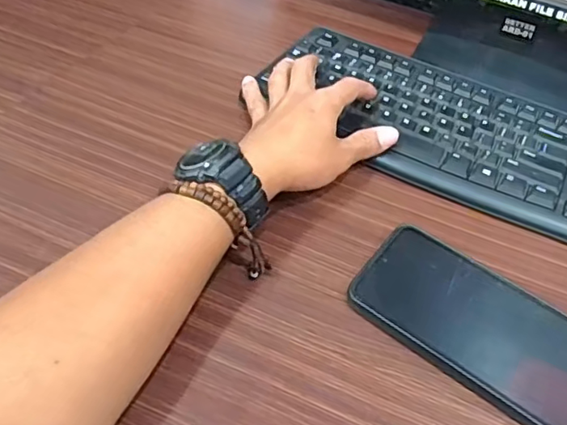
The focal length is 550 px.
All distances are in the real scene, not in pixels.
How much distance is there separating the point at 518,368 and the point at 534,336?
0.023 m

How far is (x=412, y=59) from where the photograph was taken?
1.775 feet

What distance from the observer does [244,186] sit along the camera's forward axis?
36.1cm

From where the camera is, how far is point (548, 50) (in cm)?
56.9

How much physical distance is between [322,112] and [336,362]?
178 mm

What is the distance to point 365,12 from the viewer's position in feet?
2.260

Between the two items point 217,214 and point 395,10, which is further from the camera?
point 395,10

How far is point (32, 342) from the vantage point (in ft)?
0.918

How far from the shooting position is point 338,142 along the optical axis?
16.47 inches

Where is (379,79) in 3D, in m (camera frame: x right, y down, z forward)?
(0.093, -0.128, 0.513)

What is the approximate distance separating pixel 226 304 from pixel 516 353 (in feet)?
0.610

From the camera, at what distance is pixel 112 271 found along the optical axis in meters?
0.312

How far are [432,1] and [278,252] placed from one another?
1.495 feet

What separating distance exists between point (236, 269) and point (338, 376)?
0.100m

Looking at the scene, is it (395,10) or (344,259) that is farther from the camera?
(395,10)

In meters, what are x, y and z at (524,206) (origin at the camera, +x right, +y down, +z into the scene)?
(0.190, -0.005, 0.417)

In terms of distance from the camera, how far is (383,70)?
1.720 feet

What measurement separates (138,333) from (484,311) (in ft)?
0.690

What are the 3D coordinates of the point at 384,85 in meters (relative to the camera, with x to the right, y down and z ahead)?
(0.097, -0.121, 0.508)

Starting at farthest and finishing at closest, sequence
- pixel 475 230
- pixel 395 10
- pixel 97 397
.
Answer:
pixel 395 10 > pixel 475 230 > pixel 97 397

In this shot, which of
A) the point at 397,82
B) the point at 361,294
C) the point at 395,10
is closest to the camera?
the point at 361,294

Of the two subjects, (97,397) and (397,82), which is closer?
(97,397)

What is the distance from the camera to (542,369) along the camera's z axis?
13.12 inches
